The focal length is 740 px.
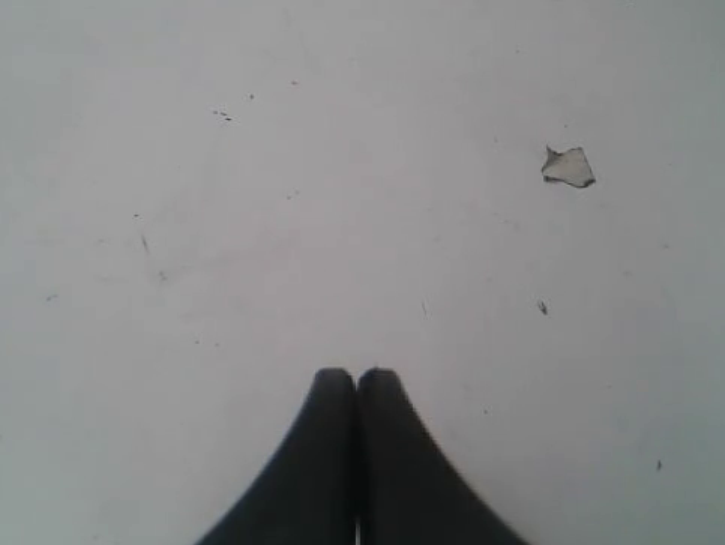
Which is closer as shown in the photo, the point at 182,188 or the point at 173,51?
the point at 182,188

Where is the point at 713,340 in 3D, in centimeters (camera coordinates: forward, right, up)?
(25.5, 11.8, -2.2)

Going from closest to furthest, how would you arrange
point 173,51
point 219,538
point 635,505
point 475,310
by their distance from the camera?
point 219,538 → point 635,505 → point 475,310 → point 173,51

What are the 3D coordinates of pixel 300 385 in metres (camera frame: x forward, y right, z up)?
(0.234, -0.019, -0.035)

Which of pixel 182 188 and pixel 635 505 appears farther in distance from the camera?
pixel 182 188

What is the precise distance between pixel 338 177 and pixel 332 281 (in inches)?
1.89

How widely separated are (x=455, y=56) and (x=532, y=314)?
135 mm

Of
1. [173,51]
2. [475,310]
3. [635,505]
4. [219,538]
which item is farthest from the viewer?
[173,51]

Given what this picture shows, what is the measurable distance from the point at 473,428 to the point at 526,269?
2.55 inches

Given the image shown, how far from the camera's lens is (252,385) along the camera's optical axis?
233mm

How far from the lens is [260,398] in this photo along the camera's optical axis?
23.1cm

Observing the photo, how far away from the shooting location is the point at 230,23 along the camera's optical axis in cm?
33.1

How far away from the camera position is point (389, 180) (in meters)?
0.284

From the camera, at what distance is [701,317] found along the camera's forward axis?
26.0 centimetres

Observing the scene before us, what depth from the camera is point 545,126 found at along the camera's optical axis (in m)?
0.308

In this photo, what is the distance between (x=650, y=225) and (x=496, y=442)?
110 millimetres

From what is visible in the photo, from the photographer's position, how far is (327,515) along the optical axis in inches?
3.07

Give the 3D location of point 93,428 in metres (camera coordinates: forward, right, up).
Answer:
(0.222, -0.080, -0.046)

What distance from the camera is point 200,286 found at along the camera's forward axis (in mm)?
251

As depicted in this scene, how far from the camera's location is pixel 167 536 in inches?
8.15

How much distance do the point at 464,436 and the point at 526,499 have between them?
2.4 cm

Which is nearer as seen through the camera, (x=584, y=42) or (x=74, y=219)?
(x=74, y=219)

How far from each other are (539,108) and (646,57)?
67 mm
